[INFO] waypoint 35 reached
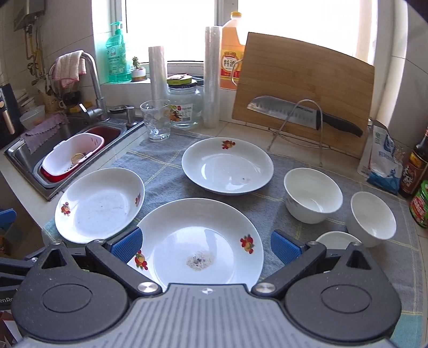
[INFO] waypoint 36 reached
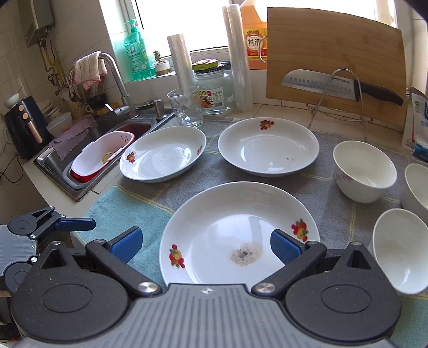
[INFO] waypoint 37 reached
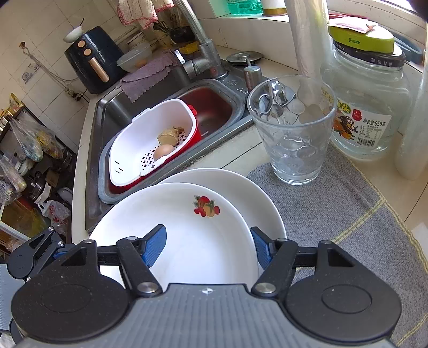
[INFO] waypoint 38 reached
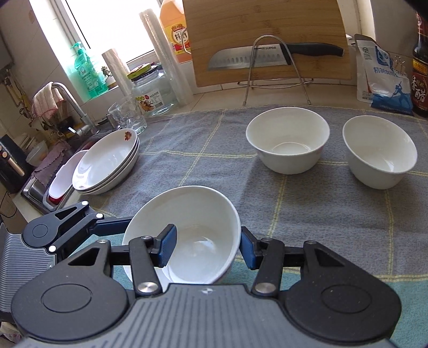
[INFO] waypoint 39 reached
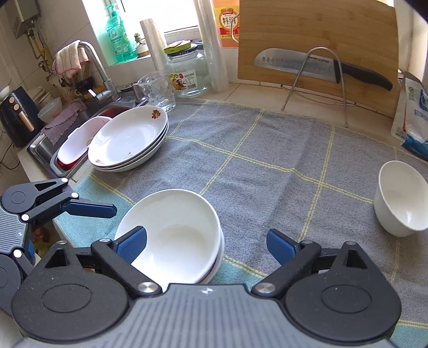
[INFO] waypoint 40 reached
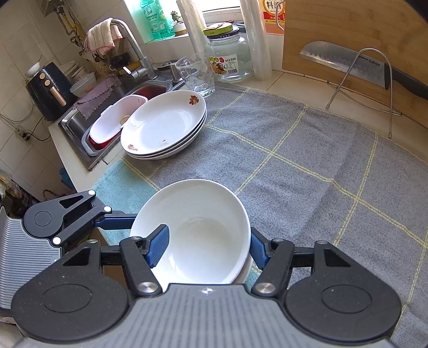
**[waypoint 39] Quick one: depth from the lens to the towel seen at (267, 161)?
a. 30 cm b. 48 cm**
a.

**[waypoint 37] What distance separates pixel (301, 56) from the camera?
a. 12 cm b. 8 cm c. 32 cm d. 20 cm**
d.

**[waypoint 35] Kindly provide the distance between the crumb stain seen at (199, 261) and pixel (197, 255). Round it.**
1 cm

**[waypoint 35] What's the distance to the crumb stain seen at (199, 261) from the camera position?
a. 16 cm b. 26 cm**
b.

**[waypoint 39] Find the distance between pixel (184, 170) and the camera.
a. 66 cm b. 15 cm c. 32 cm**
c.

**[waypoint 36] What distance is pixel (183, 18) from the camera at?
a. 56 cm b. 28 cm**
a.

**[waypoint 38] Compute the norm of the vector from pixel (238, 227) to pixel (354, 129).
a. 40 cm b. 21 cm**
b.

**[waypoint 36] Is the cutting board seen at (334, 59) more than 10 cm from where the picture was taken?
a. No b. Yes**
b.

